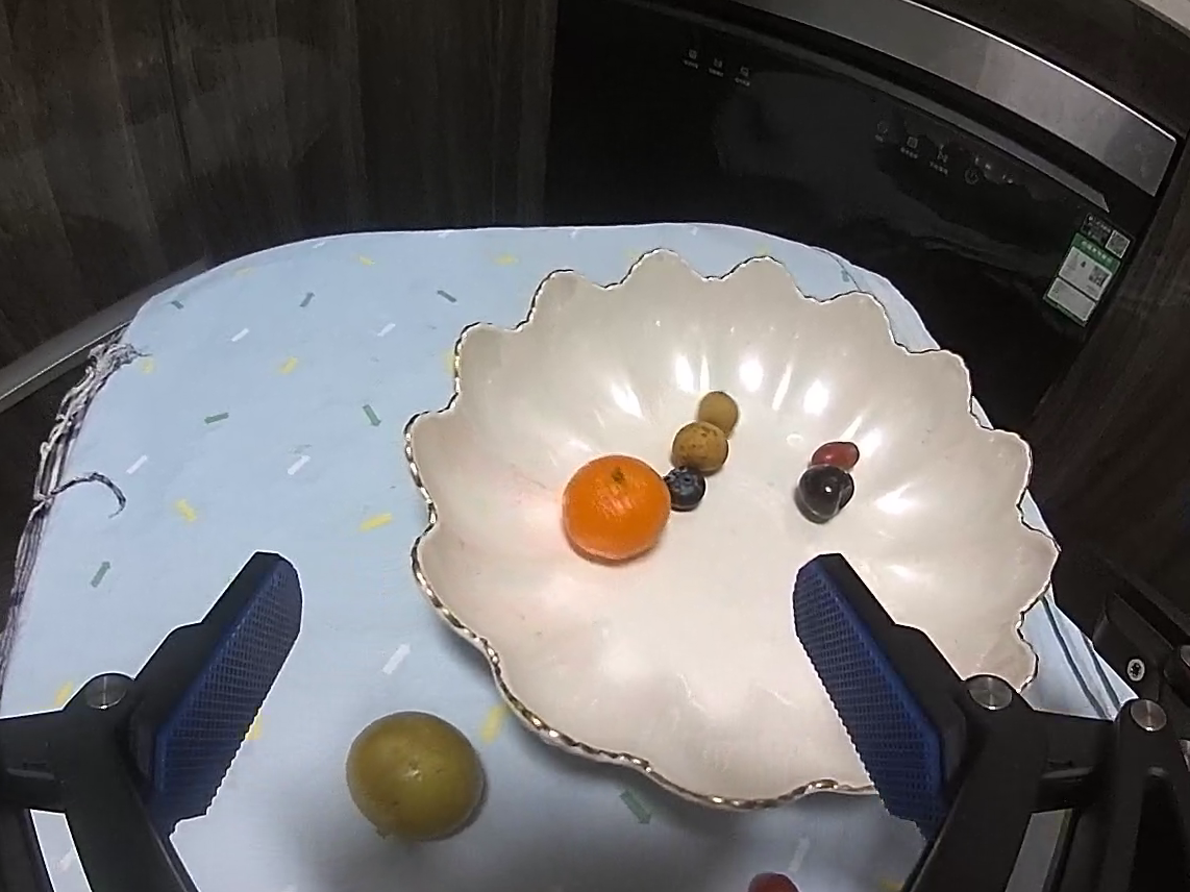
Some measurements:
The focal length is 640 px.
Is this statement false or true: the blueberry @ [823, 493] is not to the right of the green fruit @ [412, 770]? -> False.
If the tangerine @ [615, 508] were spun around to face directly toward the blueberry, which side of the picture would it be facing, left or right? -> Right.
If this photo were turned upside down, which would then appear lower in it: the green fruit @ [412, 770] or the blueberry? -> The blueberry.
If the tangerine @ [615, 508] were mistakenly moved to exactly where the green fruit @ [412, 770] is, would it shift to the right or left? -> Left.
